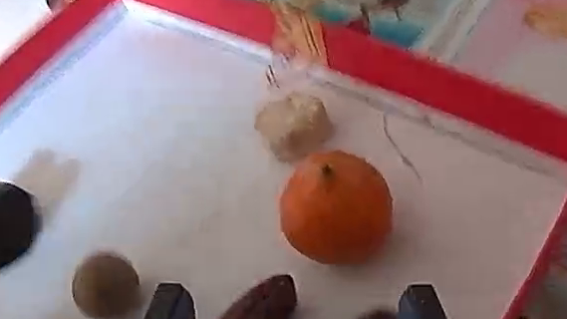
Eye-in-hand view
(1) If the tray at (x=122, y=112) were pushed directly away from the centre of the photo, which way would it move in the image, left or right?
A) right
B) left
Solution: B
(2) If the tray at (x=122, y=112) were nudged away from the picture's centre line, which way would it travel, right or left?
A) right
B) left
Solution: B
